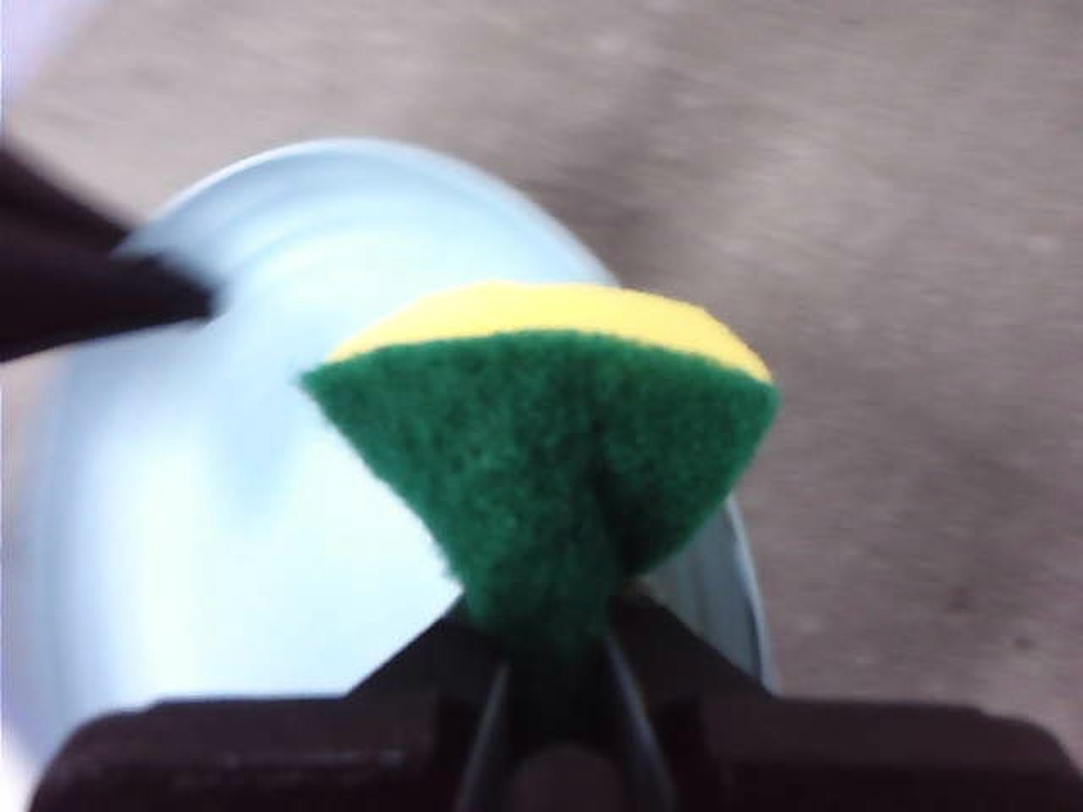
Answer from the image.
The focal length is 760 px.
which direction does the cloth @ x=550, y=459 need to be dragged to reach the plate @ x=239, y=510, right or left? Left.
Does the width of the cloth @ x=550, y=459 fall short of 1 in? Return a boolean. False
Seen from the camera, does the cloth @ x=550, y=459 appear closer or farther than the plate @ x=239, y=510? Closer.
